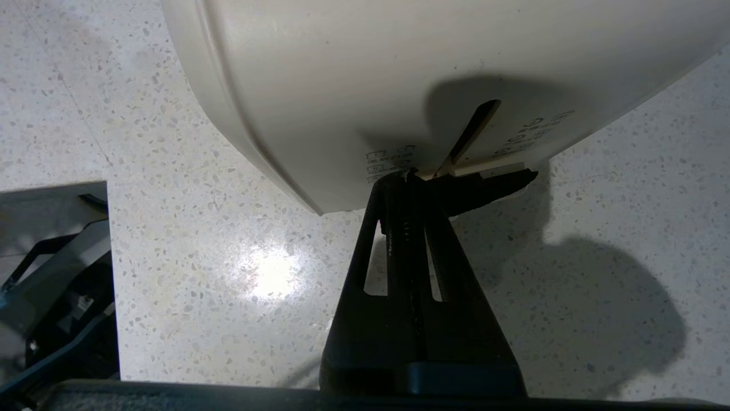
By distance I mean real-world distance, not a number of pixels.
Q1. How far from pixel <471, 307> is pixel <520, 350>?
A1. 17.4 cm

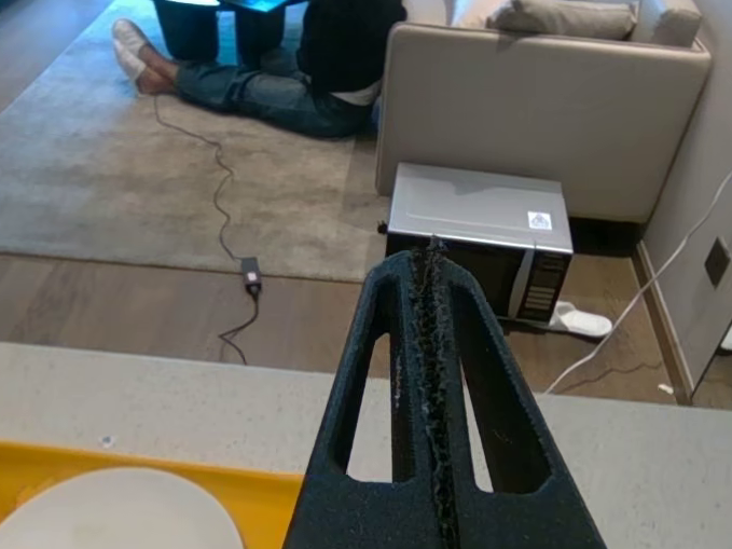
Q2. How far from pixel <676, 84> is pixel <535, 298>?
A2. 69.8 cm

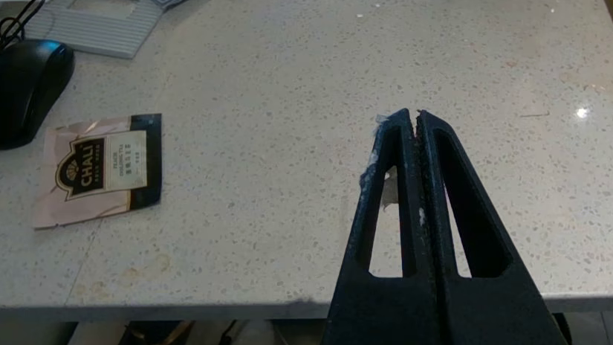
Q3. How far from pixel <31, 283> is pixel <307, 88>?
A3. 25.2 cm

